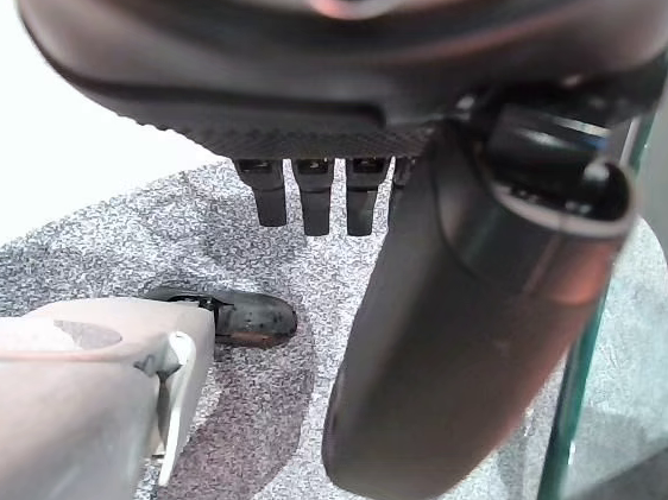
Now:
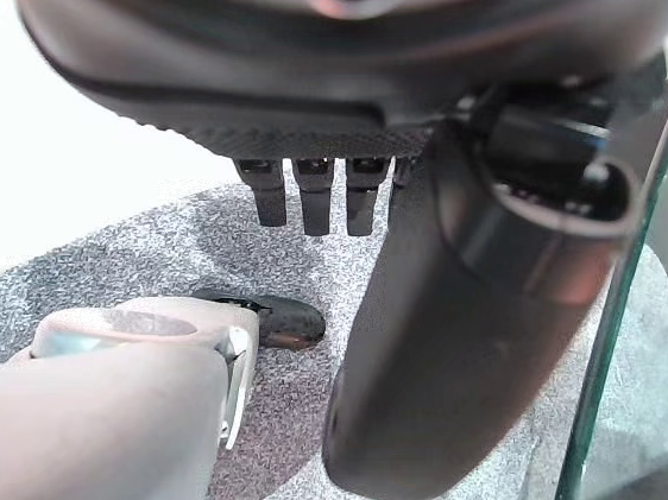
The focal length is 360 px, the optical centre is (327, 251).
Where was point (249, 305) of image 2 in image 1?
[208, 303]
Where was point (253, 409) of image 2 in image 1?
[222, 414]
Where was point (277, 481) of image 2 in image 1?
[251, 490]
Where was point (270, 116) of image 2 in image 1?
on the gripper
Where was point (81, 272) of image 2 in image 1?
[22, 275]
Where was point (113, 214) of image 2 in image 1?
[55, 209]
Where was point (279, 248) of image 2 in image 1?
[243, 239]
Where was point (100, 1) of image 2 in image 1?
on the gripper
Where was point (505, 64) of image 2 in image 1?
on the gripper
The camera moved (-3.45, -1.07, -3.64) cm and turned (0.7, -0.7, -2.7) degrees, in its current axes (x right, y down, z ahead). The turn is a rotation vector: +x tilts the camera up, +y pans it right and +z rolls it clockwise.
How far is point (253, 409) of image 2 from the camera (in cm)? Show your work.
Same point in image 1: (222, 414)
Lens distortion: small
With the camera's turn undone = (222, 414) rotated by (-0.7, 0.7, 2.7) degrees = (219, 414)
Disparity in x = 219 − 253 = -34 px
Pixels from centre = 219 − 327 = -108 px
Depth = (focal length × move right − pixels from centre × move ahead) / disparity = (360 × (-3.45) − (-108) × (-3.64)) / (-34) = (-1242 − 393.12) / (-34) = -1635.12 / (-34) = 48.1 cm
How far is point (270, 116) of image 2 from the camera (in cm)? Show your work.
Same point in image 1: it moves with the camera, so can't triangulate
Depth ≈ 6.4 cm
